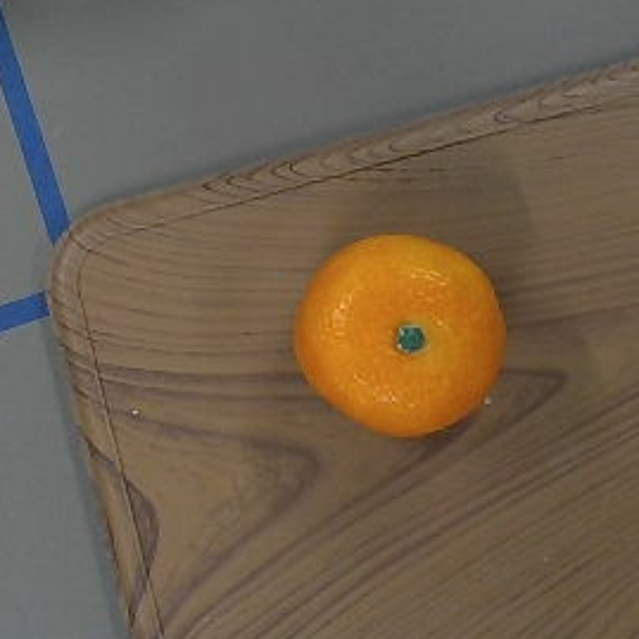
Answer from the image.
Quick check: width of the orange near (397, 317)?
6.9 centimeters

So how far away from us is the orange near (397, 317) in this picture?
36.5 centimeters

